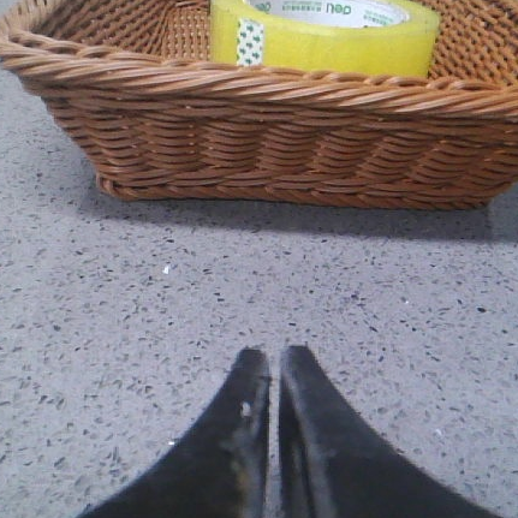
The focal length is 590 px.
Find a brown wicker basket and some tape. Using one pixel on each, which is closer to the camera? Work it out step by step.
Brown wicker basket: at (309, 142), depth ≈ 22.4 cm
Tape: at (323, 29), depth ≈ 25.4 cm
Compare the depths: 22.4 < 25.4
Closer: brown wicker basket
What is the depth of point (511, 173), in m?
0.244
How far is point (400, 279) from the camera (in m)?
0.225
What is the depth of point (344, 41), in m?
0.254
